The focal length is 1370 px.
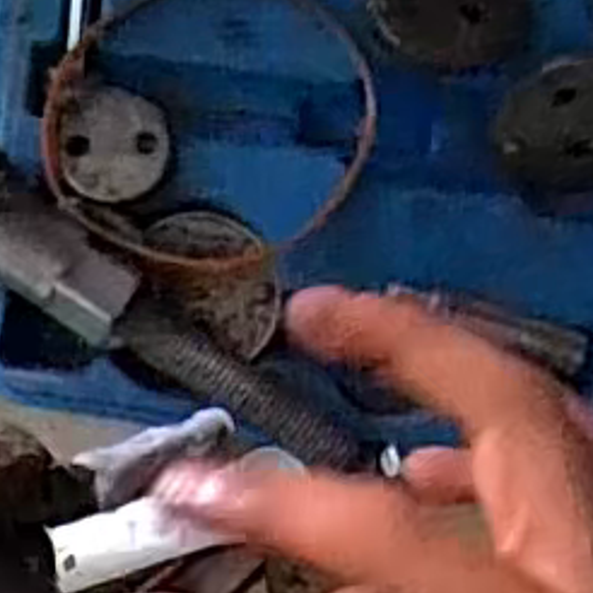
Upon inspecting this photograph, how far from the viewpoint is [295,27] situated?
1.248ft

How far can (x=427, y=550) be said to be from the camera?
234mm

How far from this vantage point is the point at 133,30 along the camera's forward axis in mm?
378

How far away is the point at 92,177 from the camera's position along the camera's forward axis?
0.372 m

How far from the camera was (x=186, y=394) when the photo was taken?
0.377m

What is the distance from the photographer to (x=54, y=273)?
1.169 feet

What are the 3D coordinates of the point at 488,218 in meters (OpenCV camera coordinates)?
(0.052, -0.021, 0.382)

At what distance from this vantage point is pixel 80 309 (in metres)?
0.358

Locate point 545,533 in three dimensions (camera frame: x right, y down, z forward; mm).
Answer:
(46, 44, 254)

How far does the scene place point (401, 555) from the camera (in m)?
0.233

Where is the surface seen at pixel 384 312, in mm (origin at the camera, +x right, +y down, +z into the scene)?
(17, 3, 271)

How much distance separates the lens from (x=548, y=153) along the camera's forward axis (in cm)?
38.3
